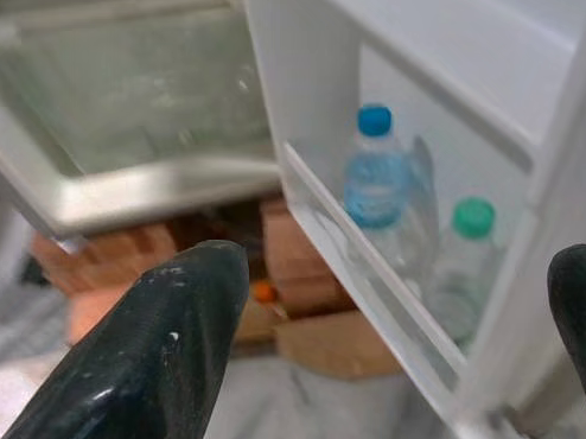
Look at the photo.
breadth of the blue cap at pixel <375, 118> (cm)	2.6
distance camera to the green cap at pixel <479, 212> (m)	0.379
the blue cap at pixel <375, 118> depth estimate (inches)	15.4
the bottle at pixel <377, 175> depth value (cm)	41.6
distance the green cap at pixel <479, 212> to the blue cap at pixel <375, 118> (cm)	11.3
